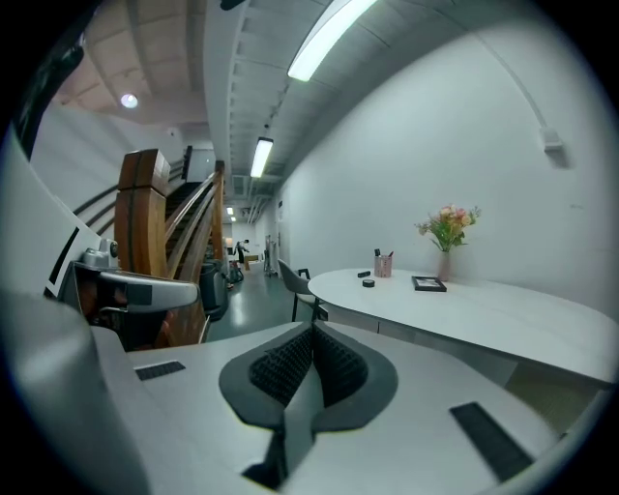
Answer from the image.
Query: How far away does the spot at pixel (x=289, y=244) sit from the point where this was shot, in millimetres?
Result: I'd estimate 2957mm.
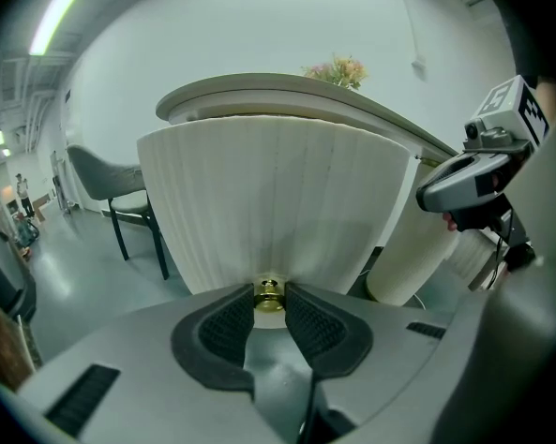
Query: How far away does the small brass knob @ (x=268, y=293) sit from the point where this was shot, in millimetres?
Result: I'd estimate 102mm.
